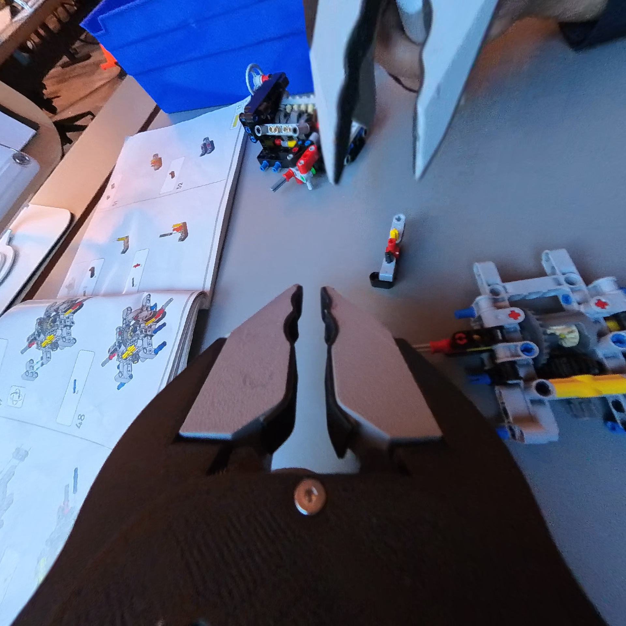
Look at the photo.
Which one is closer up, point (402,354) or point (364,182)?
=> point (402,354)
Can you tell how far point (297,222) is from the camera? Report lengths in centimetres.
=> 21.8 centimetres
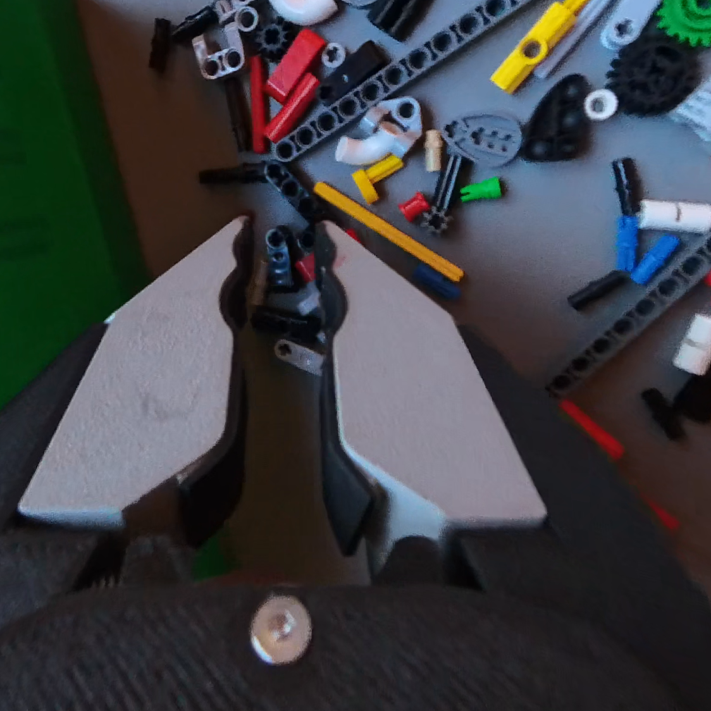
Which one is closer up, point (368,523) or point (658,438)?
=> point (368,523)
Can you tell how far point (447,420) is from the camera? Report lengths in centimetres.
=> 8.1 centimetres
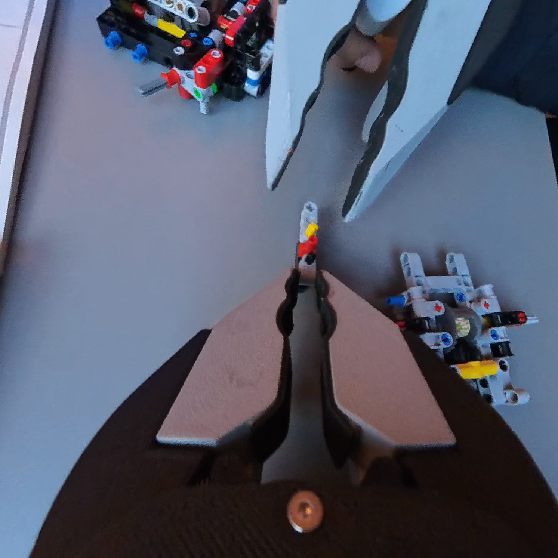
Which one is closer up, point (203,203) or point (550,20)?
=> point (203,203)
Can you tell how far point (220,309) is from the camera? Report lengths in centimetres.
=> 15.2 centimetres
